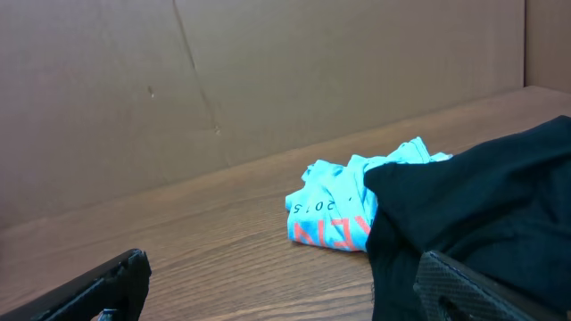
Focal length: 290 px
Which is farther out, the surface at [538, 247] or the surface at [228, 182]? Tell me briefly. The surface at [228, 182] is the more distant one.
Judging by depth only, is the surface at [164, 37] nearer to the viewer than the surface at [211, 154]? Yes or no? Yes
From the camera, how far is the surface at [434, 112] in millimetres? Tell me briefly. Maybe 618mm.
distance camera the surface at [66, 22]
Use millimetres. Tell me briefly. I'd say 524mm.
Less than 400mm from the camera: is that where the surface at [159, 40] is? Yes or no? No
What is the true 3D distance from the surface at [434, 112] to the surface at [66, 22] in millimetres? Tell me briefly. Estimated: 742mm.
